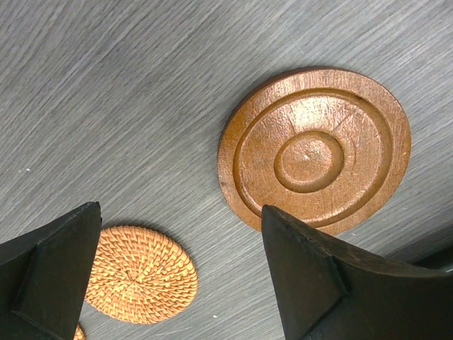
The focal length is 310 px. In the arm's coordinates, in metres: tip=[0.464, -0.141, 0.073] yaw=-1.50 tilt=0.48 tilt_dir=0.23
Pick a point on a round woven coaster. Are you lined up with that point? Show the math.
Round woven coaster: at (142, 287)
Where the gripper would land: (187, 168)
Gap right in the image ≈ -0.034 m
Gap up in the image ≈ -0.102 m
Image right, in the arm's axes = (cos(yaw), sin(yaw)) = (cos(-1.50), sin(-1.50)) = (0.071, -0.997)
Image up, in the arm's axes = (-sin(yaw), cos(yaw)) = (0.997, 0.071)
Move = gap right × image right + gap up × image up = -0.034 × (0.071, -0.997) + (-0.102) × (0.997, 0.071) = (-0.104, 0.027) m
Goal = tip + move = (0.464, -0.141) + (-0.104, 0.027) = (0.360, -0.114) m
Distance to move = √((-0.104)² + 0.027²) = 0.107 m
Lined up (within 0.02 m)? 0.107 ≥ 0.02, so no
